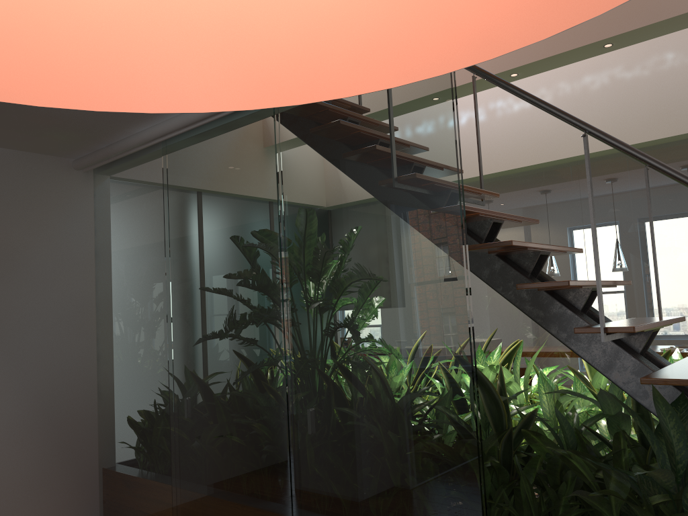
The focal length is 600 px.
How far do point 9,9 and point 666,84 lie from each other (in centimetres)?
428

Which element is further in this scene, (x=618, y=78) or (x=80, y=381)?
(x=618, y=78)

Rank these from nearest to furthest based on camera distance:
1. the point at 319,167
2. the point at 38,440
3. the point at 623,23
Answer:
the point at 319,167 < the point at 623,23 < the point at 38,440

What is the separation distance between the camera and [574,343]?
2.31 m

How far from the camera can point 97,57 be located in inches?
10.2

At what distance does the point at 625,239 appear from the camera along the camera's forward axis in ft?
13.3

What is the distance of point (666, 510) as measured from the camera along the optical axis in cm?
182

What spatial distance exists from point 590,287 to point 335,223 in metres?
1.04

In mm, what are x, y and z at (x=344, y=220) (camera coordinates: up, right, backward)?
(155, 1, -2440)

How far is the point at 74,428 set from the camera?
3.66 meters

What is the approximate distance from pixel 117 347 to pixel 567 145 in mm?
3286

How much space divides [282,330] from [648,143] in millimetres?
2806

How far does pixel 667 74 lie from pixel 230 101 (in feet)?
13.9

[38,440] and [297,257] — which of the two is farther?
[38,440]

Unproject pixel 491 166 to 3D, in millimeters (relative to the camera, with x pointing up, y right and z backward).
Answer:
(702, 1129, -4560)

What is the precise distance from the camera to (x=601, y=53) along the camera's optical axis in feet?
11.5

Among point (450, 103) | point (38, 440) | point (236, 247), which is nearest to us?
point (450, 103)

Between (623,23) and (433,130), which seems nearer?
(433,130)

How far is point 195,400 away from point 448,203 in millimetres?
1731

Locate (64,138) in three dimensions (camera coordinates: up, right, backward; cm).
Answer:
(68, -159, -339)

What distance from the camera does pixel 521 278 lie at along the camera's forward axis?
246 centimetres

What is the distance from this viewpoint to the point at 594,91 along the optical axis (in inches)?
160

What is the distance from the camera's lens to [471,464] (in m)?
2.03
